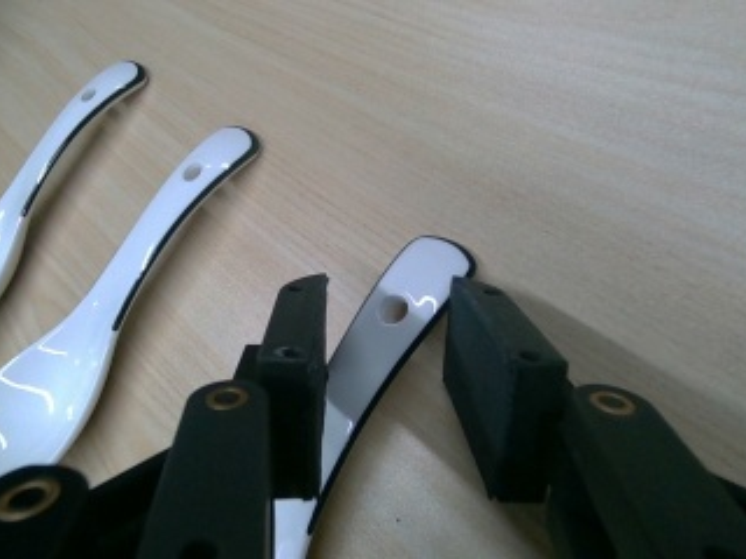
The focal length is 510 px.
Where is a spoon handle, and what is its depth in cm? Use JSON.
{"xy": [120, 78], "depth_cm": 18.1}
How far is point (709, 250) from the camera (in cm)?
9.4
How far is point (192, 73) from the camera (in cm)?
17.3
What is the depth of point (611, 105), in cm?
10.8
